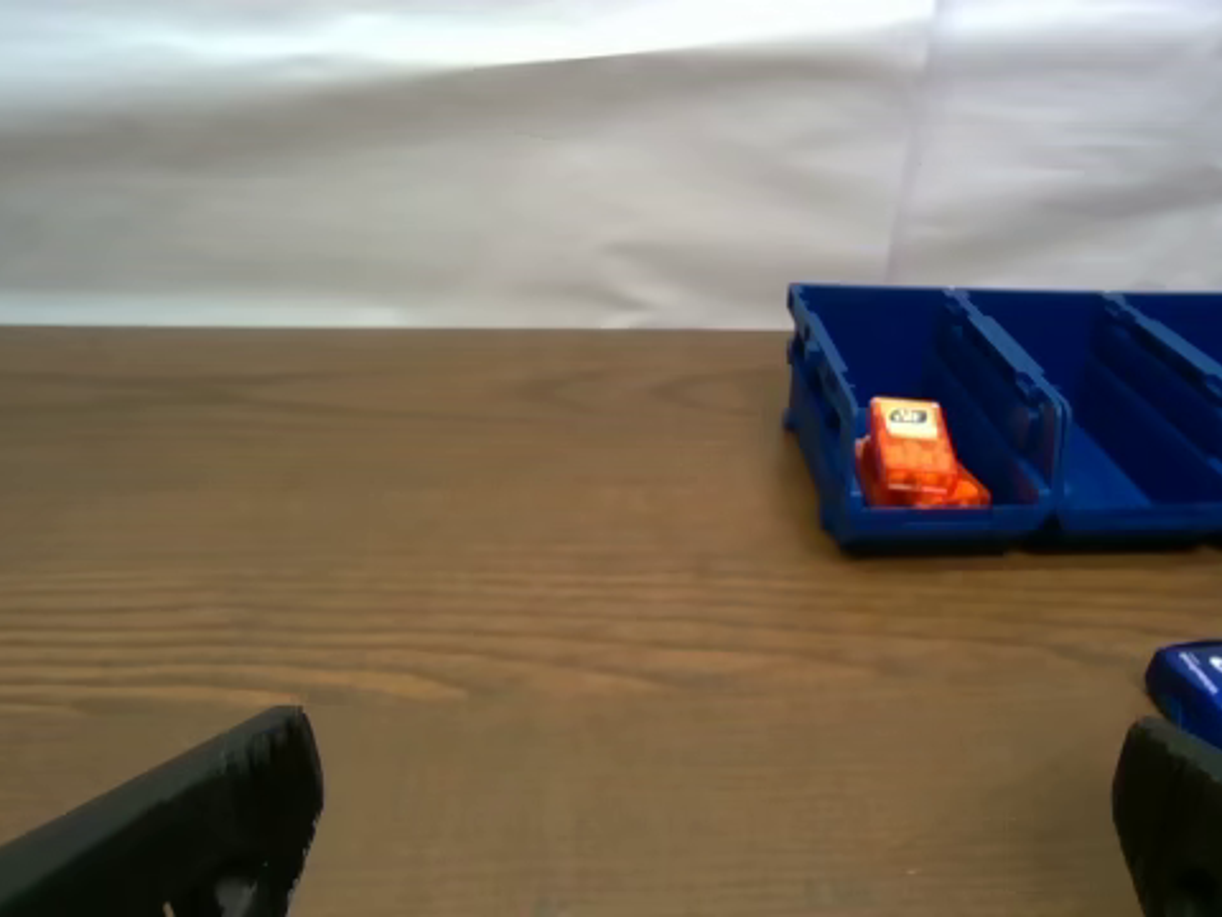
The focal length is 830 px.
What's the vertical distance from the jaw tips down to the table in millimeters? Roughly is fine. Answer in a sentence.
The tips are 167 mm up.
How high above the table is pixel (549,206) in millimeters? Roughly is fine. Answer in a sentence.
It's 93 mm up.
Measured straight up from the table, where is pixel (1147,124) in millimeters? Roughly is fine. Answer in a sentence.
It's 164 mm up.
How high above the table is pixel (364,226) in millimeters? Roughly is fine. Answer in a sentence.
Its height is 76 mm.
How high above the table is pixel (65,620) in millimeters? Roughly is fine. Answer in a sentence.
It's 0 mm up.
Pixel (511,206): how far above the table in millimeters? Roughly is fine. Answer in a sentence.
It's 92 mm up.
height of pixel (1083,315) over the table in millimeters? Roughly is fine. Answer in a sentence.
It's 71 mm up.
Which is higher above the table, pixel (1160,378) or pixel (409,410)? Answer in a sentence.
It's pixel (1160,378).
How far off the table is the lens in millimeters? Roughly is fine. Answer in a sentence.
It's 249 mm up.
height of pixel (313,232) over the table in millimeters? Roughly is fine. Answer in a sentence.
Its height is 71 mm.
